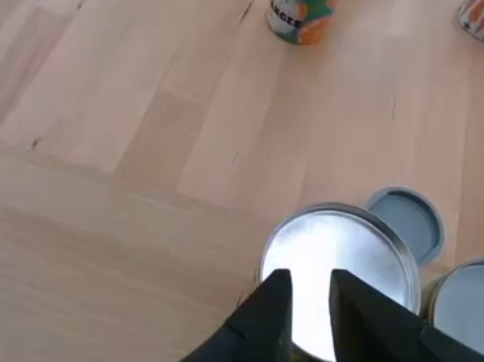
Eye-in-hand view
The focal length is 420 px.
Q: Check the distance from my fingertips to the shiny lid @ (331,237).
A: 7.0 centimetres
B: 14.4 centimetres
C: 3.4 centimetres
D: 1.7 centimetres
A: A
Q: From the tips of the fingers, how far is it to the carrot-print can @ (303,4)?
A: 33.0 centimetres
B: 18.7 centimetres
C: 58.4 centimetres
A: A
